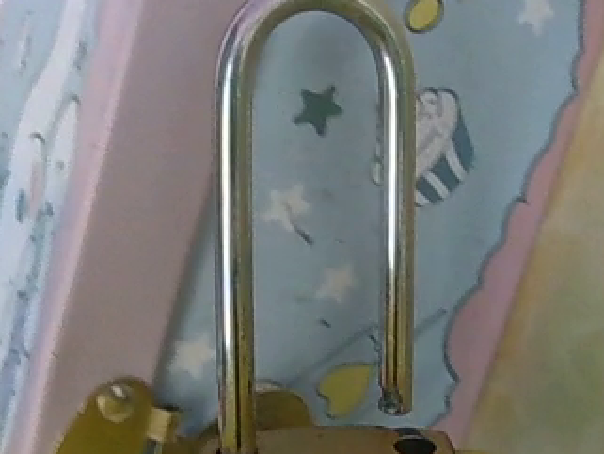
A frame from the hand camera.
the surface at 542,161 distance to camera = 11.9 cm
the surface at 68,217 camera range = 9.2 cm
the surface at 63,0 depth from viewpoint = 11.8 cm
